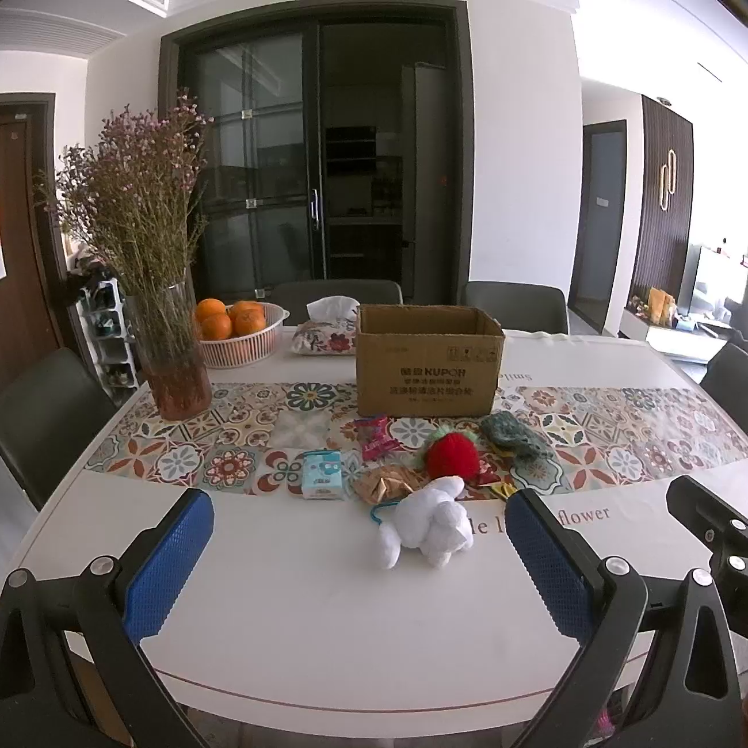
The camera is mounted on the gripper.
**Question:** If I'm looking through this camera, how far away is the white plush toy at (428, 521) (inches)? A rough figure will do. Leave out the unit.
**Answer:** 14

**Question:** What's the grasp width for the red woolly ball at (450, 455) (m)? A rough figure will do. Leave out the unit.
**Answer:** 0.07

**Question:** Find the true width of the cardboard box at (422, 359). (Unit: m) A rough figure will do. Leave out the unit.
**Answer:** 0.23

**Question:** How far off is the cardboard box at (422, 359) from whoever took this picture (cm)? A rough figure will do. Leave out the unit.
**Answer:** 54

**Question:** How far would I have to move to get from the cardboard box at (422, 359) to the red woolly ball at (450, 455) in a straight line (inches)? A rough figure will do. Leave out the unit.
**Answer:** 6

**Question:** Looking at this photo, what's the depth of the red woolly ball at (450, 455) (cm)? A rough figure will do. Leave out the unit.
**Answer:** 45

